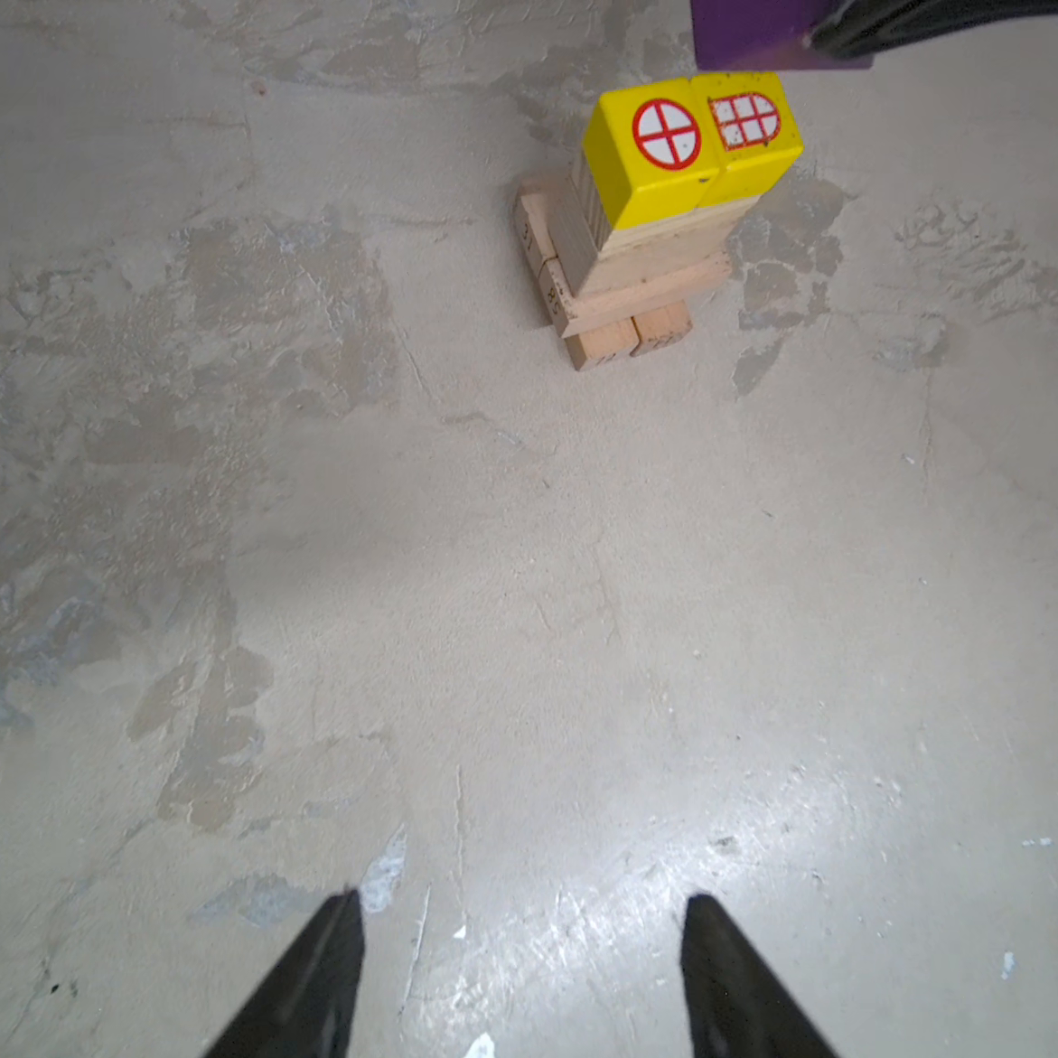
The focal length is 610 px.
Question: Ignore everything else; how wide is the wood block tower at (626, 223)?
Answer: About 97mm

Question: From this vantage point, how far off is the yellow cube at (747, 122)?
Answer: About 178mm

